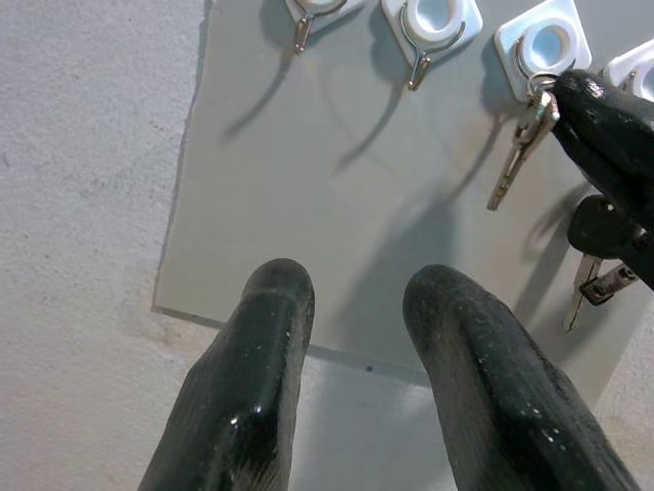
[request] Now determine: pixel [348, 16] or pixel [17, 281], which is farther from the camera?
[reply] pixel [17, 281]
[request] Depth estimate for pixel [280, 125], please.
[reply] 22.7 centimetres
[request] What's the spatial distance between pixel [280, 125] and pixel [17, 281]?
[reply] 18.8 centimetres
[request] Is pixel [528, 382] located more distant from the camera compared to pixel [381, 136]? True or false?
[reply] false
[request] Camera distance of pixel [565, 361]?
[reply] 26.7 centimetres
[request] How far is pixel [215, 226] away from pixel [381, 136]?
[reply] 10.8 centimetres
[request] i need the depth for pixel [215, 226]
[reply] 24.3 centimetres
